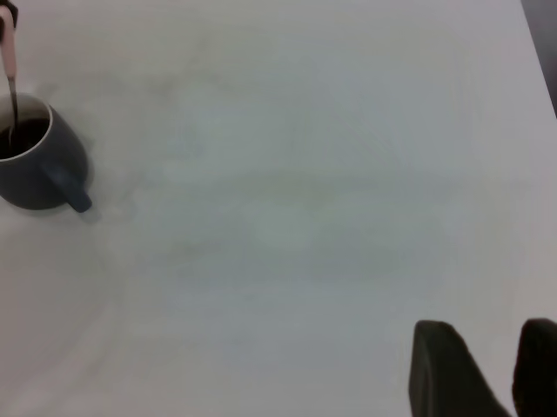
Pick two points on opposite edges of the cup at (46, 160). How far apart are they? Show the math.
Real size ≈ 10.3 cm
Endpoints: (44, 208), (50, 106)
Apparent size = √((50 - 44)² + (208 - 106)²) = 102 px
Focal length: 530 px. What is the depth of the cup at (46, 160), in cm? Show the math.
Depth = focal length × real size / apparent size = 530 × 10.3 / 102 = 53.5 cm
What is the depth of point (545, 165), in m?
0.561
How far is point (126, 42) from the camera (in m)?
0.653
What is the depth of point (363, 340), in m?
0.473
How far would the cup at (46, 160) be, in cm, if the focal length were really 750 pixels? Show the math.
Depth = focal length × real size / apparent size = 750 × 10.3 / 102 = 75.7 cm
